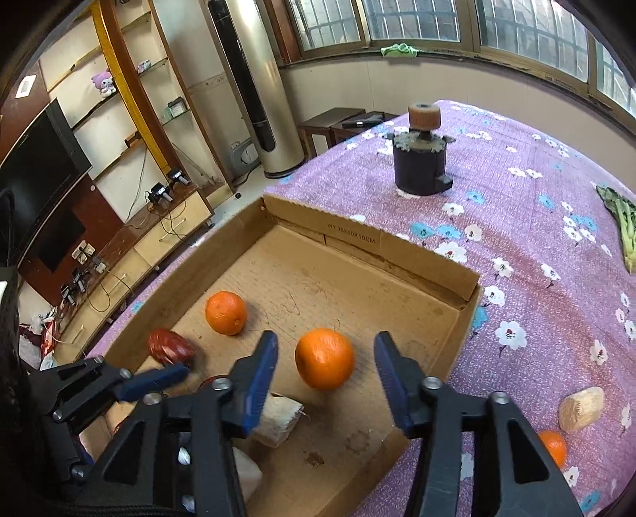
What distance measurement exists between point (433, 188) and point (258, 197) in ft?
0.581

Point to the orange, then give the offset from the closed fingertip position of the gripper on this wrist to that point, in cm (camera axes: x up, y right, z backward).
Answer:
(325, 358), offset (-0.6, -0.1, 1.0)

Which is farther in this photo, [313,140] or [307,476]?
[313,140]

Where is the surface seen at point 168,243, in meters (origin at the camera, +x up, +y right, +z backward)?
(0.202, -1.061, -1.408)

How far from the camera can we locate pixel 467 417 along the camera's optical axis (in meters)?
0.062

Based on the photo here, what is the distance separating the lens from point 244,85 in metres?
1.225

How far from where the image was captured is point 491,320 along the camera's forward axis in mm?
143

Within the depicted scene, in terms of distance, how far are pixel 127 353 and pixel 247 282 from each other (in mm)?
138

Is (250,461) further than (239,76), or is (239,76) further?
(239,76)

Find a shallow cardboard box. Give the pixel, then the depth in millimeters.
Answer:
(429, 263), 145 millimeters

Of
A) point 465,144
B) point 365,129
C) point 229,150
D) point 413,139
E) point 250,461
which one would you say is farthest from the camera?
point 229,150

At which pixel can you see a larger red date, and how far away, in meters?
[169,346], 0.150 meters

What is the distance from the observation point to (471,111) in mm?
367

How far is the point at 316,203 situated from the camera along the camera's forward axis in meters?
0.254

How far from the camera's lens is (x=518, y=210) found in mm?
194

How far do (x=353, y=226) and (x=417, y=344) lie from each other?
3.67 inches

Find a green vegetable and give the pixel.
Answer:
(620,223)

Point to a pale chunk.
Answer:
(580, 408)

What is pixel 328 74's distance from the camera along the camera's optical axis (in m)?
1.217

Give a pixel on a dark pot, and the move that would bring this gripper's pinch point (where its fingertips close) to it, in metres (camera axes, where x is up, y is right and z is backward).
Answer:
(421, 163), offset (0.144, 0.093, -0.079)

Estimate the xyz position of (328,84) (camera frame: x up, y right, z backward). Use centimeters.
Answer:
(127.0, 2.8, -127.8)

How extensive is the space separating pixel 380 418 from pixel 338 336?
0.190ft

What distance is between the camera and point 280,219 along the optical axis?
0.234m
